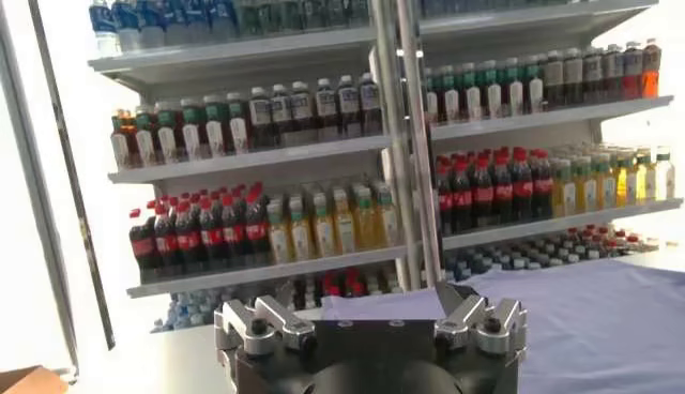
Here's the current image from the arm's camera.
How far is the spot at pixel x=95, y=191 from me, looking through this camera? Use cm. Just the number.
164.1

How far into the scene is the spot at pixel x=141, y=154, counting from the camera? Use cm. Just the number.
109.2

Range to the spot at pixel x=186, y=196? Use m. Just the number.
1.303

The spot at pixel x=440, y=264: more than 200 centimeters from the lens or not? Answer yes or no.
No.

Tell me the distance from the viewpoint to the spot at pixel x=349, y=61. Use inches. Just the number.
53.2

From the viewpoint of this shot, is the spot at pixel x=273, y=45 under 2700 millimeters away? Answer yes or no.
Yes.

